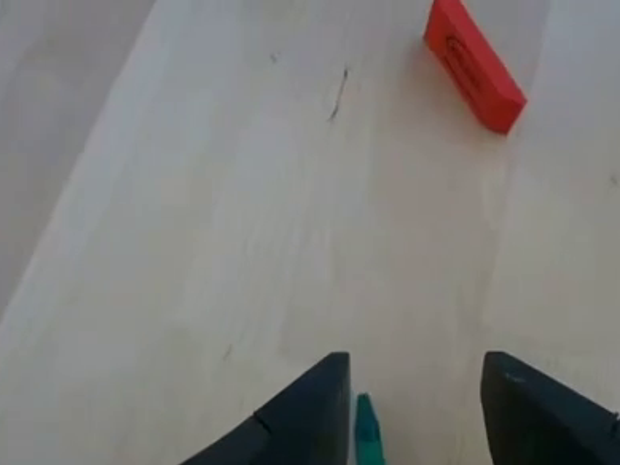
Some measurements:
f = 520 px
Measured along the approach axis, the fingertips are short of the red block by 0.097 meters.
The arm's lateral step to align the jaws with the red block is 0.018 meters right.
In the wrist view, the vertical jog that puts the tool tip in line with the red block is 0.076 meters up.
